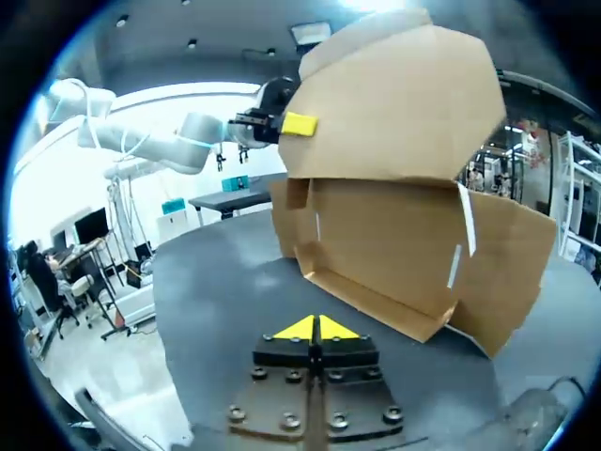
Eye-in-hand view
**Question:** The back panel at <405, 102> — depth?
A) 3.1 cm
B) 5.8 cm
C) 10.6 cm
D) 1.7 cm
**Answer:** C) 10.6 cm

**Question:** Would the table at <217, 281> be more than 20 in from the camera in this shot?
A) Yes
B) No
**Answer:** B) No

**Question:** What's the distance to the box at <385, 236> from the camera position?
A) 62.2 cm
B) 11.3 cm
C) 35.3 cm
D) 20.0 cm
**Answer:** D) 20.0 cm

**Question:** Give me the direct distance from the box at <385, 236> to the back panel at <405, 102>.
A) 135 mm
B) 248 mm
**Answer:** A) 135 mm

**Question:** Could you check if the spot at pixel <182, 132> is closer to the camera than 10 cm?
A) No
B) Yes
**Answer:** A) No

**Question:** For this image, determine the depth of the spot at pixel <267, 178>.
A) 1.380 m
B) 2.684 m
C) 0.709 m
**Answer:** A) 1.380 m

